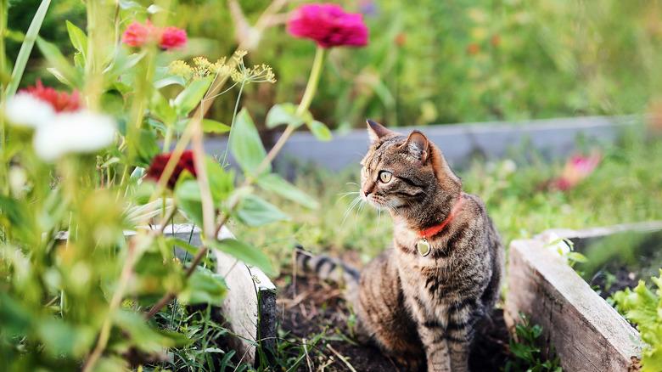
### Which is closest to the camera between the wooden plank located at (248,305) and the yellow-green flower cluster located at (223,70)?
the yellow-green flower cluster

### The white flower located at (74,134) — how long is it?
65 mm

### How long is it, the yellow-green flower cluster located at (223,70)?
110 mm

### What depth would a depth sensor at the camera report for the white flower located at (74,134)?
758 mm

